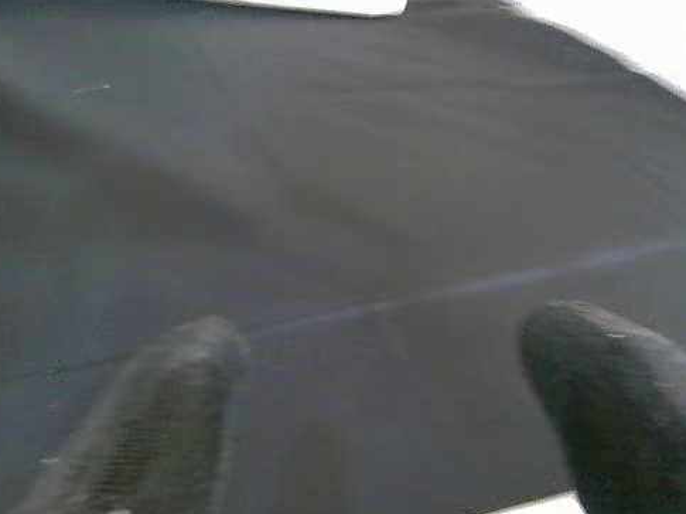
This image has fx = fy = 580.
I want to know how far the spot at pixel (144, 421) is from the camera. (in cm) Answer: 6.7cm, roughly.
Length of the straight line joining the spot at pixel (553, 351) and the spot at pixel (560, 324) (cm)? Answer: 0.5cm or so.
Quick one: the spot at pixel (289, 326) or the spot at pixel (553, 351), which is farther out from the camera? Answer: The spot at pixel (289, 326) is further away.
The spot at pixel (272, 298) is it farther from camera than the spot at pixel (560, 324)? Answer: yes
